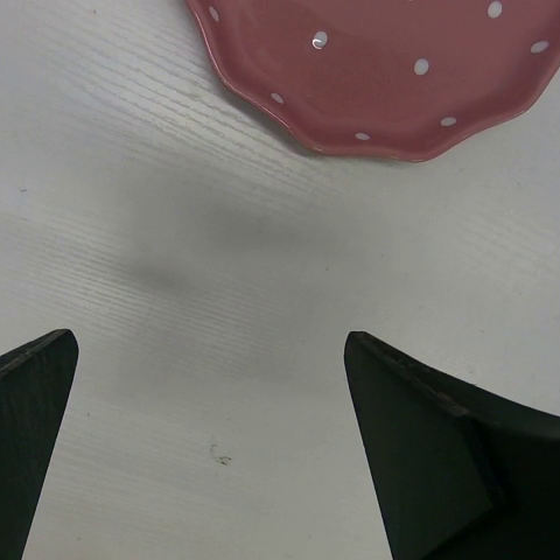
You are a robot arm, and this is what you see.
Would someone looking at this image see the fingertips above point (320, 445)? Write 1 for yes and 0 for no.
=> 1
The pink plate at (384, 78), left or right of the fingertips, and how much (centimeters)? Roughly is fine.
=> 8 to the right
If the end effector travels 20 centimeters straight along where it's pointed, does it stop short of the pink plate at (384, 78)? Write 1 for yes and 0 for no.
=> 0
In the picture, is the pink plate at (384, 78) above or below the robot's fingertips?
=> above
